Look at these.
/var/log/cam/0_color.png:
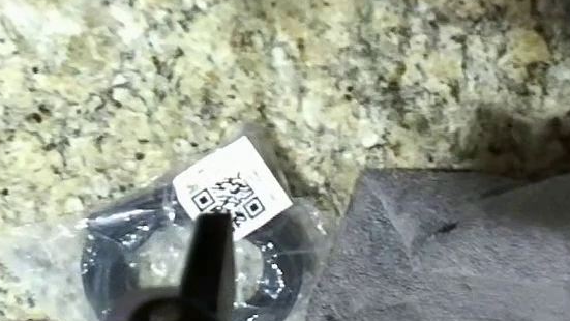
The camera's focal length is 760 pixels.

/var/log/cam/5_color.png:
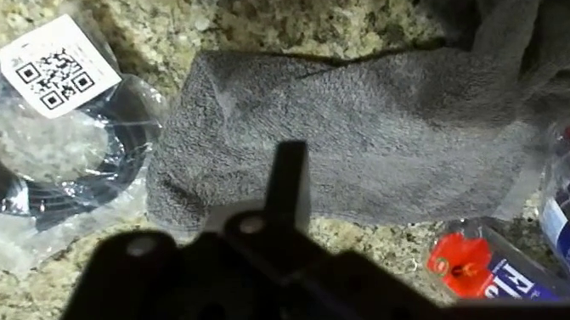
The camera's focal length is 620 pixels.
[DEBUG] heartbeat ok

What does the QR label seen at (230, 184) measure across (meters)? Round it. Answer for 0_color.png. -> 0.05 m or so.
